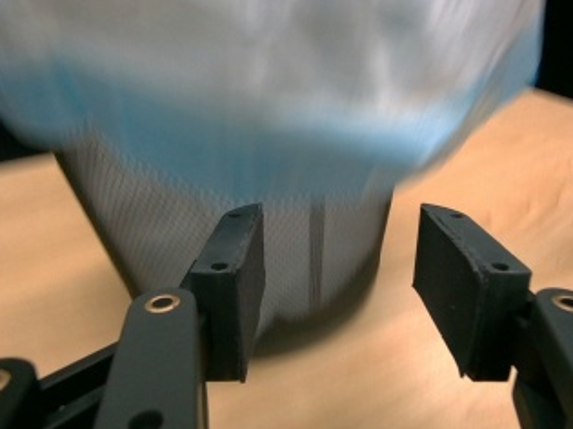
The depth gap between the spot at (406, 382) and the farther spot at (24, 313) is two inches.
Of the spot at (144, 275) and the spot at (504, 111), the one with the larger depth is the spot at (504, 111).
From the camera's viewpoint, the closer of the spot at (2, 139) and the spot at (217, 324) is the spot at (217, 324).
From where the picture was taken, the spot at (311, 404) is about nine inches away.
